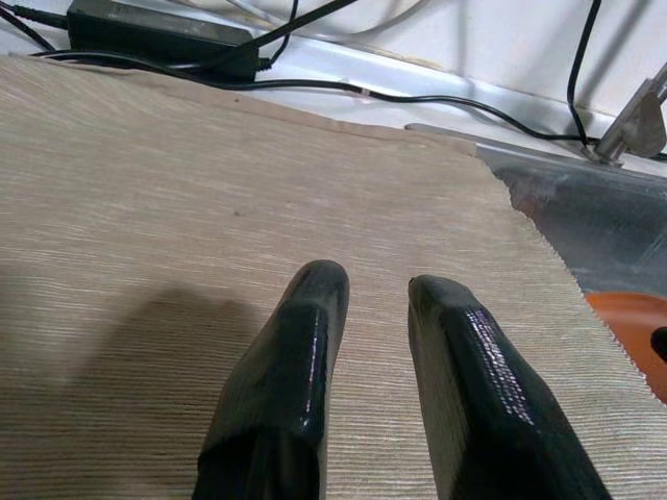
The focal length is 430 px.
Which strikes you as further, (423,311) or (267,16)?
(267,16)

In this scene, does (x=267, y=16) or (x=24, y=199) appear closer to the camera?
(x=24, y=199)

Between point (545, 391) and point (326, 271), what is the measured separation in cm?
5.2

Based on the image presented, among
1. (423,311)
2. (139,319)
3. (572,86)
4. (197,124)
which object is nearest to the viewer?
(423,311)

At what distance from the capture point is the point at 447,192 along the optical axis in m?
0.29

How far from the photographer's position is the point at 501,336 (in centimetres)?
7.1

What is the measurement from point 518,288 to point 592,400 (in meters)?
0.07

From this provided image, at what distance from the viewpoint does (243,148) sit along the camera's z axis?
26.4 centimetres

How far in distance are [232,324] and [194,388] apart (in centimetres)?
3.0

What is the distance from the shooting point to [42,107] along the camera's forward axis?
226 mm

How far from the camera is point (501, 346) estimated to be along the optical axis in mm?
68

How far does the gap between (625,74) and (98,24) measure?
0.54m

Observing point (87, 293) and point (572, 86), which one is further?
point (572, 86)

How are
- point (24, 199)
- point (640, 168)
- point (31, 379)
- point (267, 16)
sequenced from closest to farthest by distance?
point (31, 379)
point (24, 199)
point (267, 16)
point (640, 168)

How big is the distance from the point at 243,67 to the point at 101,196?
0.644 feet

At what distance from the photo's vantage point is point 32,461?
4.26 inches

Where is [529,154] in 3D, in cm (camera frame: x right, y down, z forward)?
(19.0, -9.6, 41.5)

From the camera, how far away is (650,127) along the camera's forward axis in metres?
0.42

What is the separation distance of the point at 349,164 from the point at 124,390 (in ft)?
0.66

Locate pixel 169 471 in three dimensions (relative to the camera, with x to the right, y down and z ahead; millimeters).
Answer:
(-45, 59, 114)

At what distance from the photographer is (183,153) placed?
0.790 ft

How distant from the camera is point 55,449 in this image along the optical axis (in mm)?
111

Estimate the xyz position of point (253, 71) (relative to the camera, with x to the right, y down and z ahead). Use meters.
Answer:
(-0.068, -0.149, 0.348)
